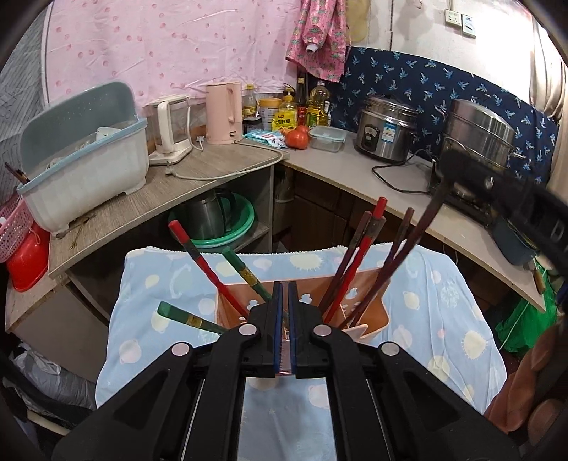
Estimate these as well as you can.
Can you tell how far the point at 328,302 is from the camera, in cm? 22 centimetres
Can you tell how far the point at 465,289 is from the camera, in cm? 34 centimetres
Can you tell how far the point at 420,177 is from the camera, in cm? 75 centimetres
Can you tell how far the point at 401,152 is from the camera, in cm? 77 centimetres
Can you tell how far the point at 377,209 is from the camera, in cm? 19 centimetres
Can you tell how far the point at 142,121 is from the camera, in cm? 41 centimetres
